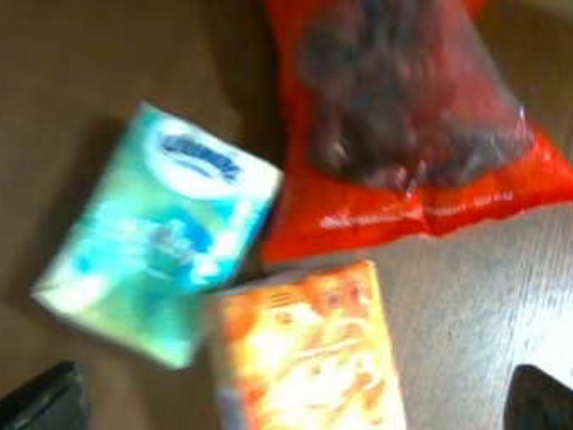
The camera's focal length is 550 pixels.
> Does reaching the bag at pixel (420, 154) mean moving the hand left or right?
Right
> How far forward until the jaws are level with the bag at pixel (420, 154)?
9.5 cm
